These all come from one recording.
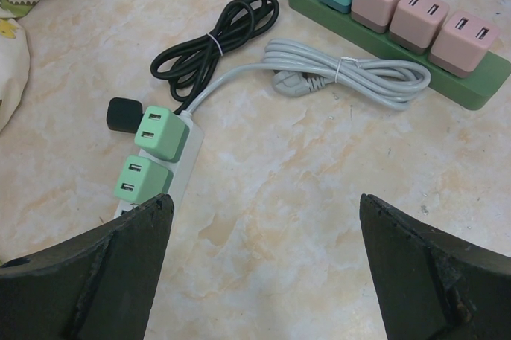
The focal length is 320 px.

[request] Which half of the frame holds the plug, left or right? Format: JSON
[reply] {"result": "right"}
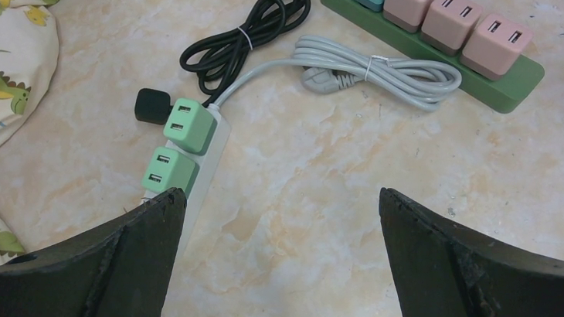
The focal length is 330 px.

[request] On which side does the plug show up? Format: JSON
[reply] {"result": "right"}
